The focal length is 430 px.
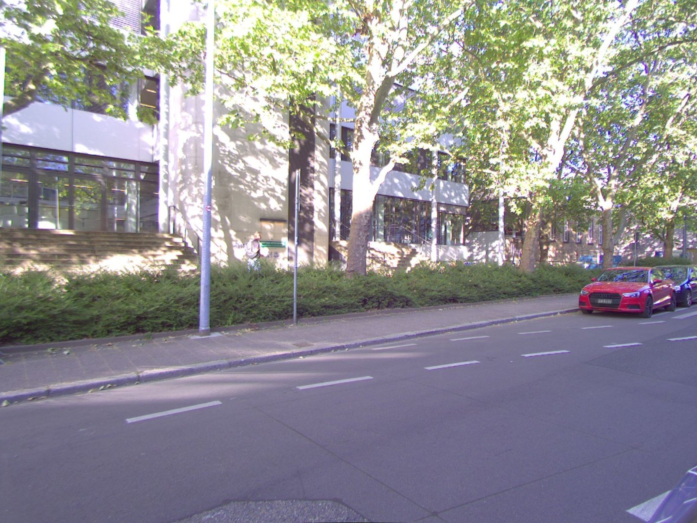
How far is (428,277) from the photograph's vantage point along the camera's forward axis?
13.5 m

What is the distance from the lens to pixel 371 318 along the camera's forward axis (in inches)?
403

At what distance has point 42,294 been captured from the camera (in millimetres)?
7073

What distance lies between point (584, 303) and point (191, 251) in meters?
13.7

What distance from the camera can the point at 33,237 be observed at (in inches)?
518

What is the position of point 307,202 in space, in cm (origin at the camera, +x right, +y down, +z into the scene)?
(-180, -255, 1924)

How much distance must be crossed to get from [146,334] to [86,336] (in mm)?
885

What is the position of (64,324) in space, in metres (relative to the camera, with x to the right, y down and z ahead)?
(-4.54, 0.97, 6.99)

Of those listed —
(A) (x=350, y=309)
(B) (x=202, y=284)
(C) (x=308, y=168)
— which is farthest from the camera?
(C) (x=308, y=168)

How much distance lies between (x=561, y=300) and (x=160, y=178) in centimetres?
1515

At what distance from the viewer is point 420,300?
12283 mm

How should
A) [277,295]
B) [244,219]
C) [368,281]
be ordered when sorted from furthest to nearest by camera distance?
1. [244,219]
2. [368,281]
3. [277,295]

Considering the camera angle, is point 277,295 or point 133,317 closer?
point 133,317

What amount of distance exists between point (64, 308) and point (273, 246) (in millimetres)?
11267

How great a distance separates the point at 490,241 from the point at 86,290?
4027 cm

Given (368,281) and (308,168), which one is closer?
(368,281)

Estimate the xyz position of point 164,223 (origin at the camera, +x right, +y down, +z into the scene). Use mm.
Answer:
(-6921, -1365, 16333)

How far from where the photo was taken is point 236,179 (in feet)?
56.0

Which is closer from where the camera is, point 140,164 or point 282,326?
point 282,326

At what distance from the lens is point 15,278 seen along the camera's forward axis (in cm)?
803

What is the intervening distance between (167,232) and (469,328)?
1172 centimetres

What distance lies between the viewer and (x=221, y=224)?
54.9 ft

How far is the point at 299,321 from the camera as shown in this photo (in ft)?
30.8
